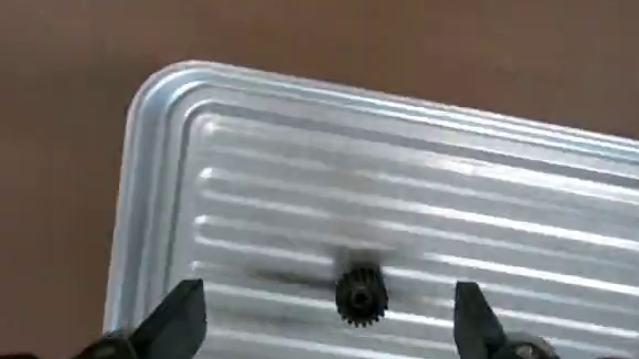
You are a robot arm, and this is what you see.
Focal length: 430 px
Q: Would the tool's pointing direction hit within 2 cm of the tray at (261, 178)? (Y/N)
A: N
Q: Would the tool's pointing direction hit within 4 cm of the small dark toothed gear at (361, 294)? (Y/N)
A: Y
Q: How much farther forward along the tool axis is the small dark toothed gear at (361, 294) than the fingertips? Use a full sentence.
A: The approach-axis offset between the TCP and the small dark toothed gear at (361, 294) is 1.9 cm.
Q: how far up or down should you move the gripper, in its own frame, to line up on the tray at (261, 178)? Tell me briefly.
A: You'd move 3.5 cm up.
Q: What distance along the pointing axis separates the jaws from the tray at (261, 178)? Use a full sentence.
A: For the fingertips to be even with the tray at (261, 178), the arm must advance 2.5 cm.
